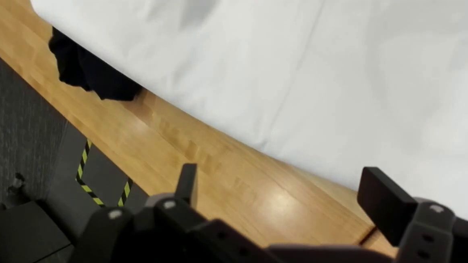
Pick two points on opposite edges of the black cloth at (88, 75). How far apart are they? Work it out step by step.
True span ≈ 13.0 cm
Endpoints: (49, 49), (126, 100)
Span in pixels = √((126 − 49)² + (100 − 49)²) = 92 px
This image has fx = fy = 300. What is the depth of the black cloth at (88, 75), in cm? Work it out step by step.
Depth = focal length × true span ÷ span in pixels = 300 × 13.0 ÷ 92 = 42.4 cm
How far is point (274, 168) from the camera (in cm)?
35.1
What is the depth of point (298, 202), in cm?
34.4
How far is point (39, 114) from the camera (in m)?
2.164
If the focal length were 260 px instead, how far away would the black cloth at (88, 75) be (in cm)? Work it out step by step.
Depth = focal length × true span ÷ span in pixels = 260 × 13.0 ÷ 92 = 36.7 cm
